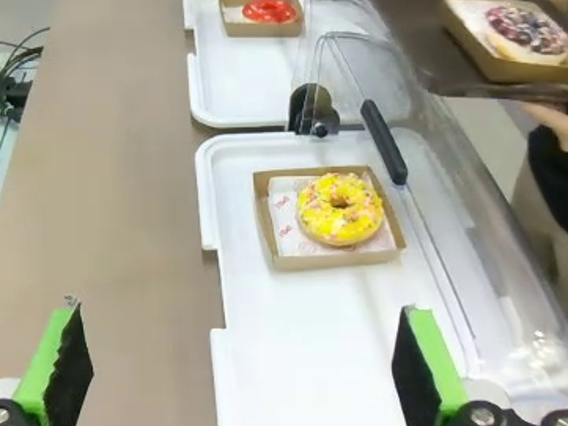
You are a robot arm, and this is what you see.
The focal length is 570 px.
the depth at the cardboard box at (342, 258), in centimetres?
57.0 cm
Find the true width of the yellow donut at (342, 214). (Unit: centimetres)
9.3 cm
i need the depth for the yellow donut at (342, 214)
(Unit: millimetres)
594 mm
